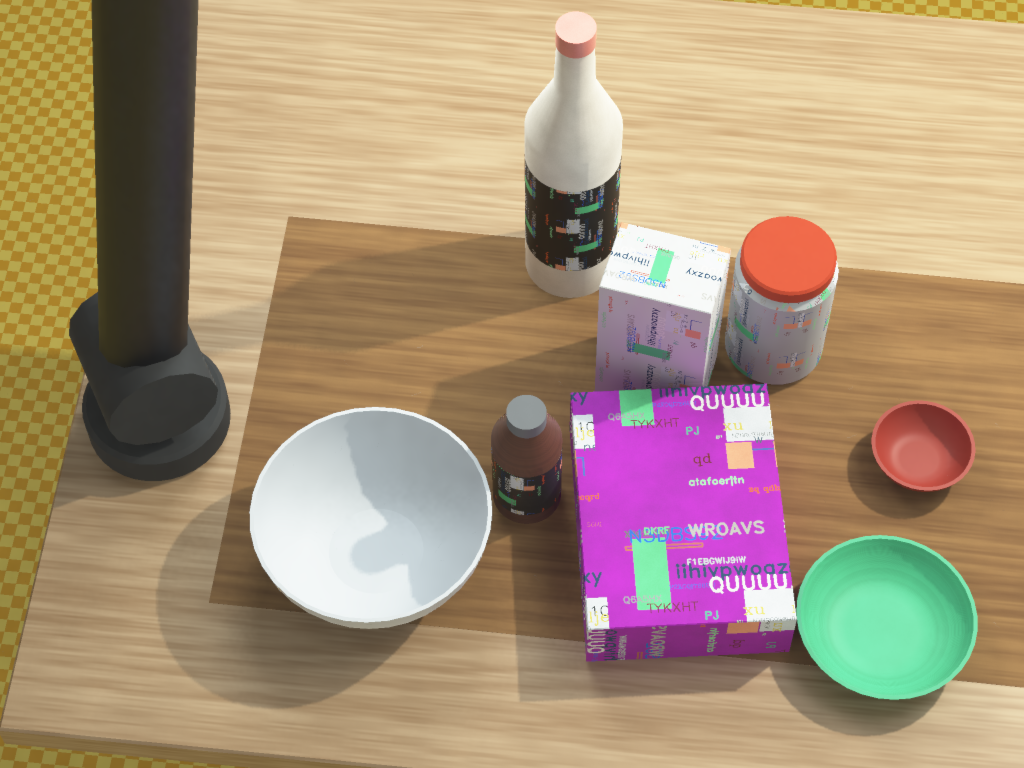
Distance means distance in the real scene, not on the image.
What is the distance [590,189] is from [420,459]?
0.25m

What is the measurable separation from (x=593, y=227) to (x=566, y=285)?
8.1cm

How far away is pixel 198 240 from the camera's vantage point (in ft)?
6.23

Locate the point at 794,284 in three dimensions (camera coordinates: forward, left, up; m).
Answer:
(1.708, -0.216, 0.076)

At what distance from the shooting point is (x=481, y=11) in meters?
2.02

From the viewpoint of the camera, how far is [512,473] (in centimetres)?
169.0

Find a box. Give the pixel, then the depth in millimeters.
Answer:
[659, 311], 1686 millimeters

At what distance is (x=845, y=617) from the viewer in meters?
1.71

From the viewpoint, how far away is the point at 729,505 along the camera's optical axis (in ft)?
5.57

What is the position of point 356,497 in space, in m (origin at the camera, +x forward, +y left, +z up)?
(1.762, 0.122, -0.089)

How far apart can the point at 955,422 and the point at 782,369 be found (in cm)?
14.3

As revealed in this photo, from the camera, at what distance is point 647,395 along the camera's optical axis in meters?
1.75

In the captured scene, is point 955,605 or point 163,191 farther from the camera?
point 955,605

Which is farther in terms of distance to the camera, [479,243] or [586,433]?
[479,243]

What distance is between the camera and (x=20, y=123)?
2.85 m

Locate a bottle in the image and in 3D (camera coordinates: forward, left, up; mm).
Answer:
[526,461], at (1676, -11, -58)

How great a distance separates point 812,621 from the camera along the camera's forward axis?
1695 millimetres

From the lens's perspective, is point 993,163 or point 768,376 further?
point 993,163

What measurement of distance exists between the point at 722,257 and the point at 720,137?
0.28 metres
